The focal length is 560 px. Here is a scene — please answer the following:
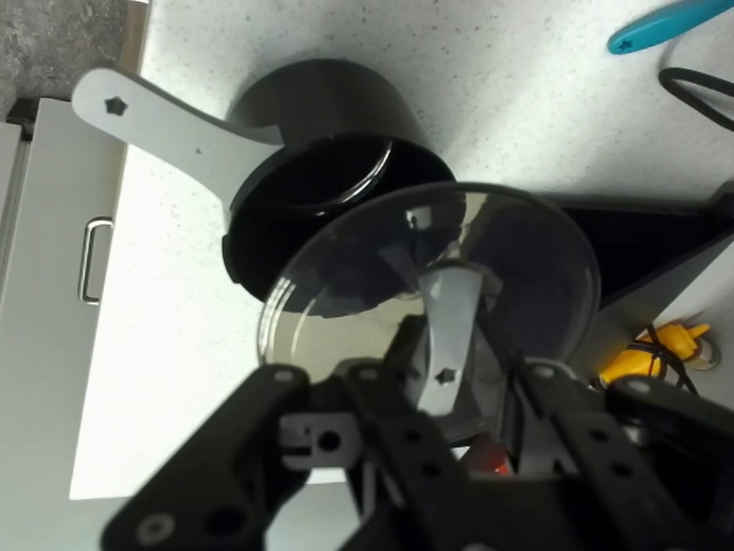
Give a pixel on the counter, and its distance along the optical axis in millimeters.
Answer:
(174, 329), 397 millimeters

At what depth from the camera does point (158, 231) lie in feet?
1.074

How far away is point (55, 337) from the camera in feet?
2.312

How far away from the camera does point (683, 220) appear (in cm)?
44.5

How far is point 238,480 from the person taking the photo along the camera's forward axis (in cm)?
9.4

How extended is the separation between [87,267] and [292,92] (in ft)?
1.012

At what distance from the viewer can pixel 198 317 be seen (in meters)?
0.394

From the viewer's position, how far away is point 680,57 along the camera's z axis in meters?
0.350

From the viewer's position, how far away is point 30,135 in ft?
3.117

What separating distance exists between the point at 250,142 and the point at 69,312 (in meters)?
0.638

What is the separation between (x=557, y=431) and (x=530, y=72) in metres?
0.270

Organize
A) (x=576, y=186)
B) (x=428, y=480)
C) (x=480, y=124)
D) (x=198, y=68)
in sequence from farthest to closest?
1. (x=576, y=186)
2. (x=480, y=124)
3. (x=198, y=68)
4. (x=428, y=480)

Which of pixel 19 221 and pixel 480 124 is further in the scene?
pixel 19 221

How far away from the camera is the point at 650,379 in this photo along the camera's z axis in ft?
0.427

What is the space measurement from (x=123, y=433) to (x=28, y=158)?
636 mm

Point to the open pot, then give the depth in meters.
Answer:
(328, 106), 0.237 meters

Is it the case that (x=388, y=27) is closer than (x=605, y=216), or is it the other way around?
(x=388, y=27)

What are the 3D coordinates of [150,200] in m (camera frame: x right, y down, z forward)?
(-0.122, -0.042, 0.309)

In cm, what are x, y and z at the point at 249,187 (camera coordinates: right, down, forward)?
(-4.8, -3.6, 22.6)
